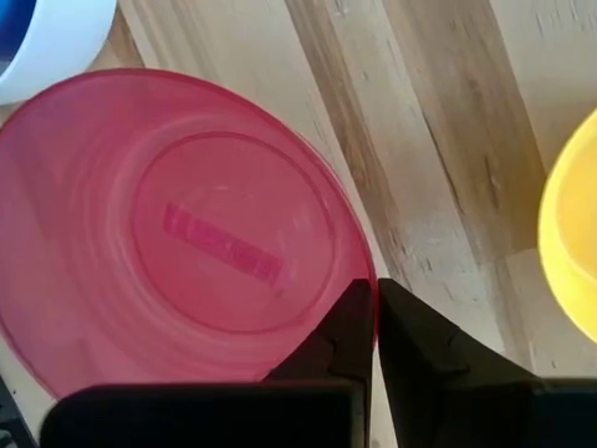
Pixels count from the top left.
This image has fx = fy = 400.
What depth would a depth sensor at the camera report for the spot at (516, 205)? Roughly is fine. 7 inches
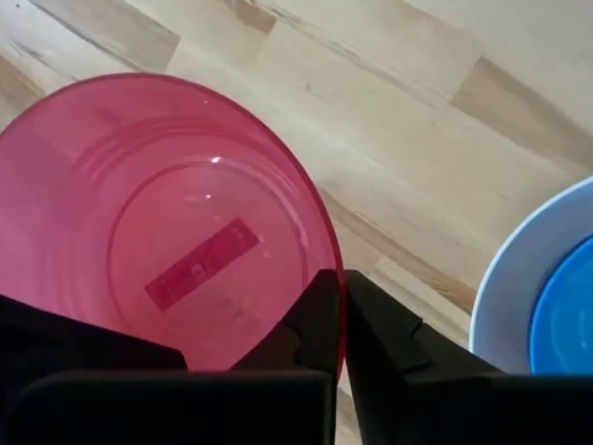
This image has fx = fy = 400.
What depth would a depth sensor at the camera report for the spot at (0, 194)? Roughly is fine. 5 inches
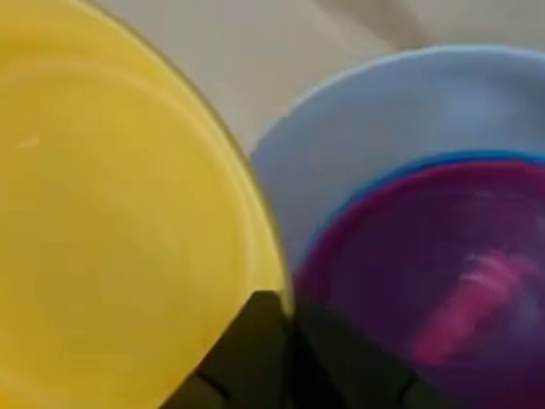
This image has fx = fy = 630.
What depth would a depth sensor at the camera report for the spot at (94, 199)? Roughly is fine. 5 inches
